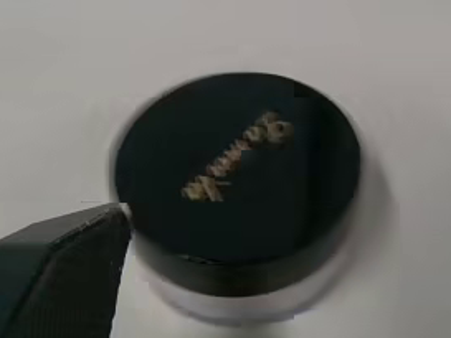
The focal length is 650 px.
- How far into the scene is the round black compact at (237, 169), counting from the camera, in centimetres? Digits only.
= 13.5
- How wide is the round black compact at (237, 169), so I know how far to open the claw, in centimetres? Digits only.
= 4.9
